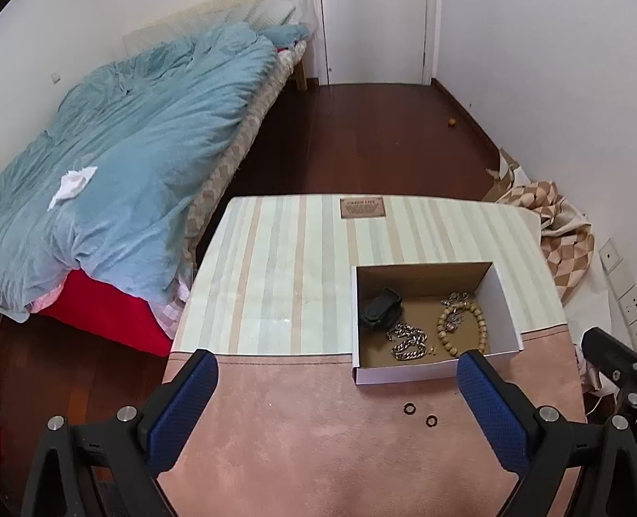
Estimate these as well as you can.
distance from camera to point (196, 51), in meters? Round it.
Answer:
1.32
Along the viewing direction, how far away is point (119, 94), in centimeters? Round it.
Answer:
122
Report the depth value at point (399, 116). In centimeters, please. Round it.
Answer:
166
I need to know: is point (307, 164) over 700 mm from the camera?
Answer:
yes
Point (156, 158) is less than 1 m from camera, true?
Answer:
yes
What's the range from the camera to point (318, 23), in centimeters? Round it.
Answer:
168
